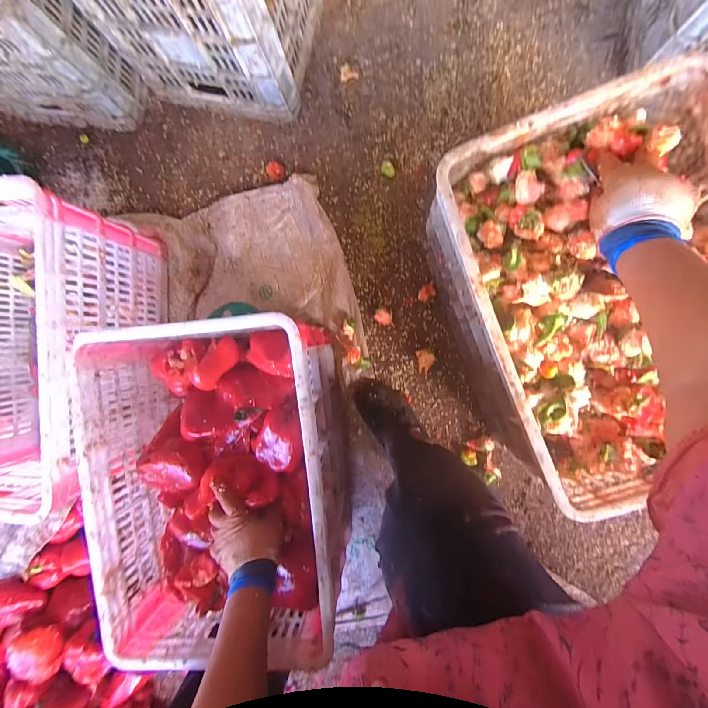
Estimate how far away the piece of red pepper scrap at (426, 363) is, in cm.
71.8
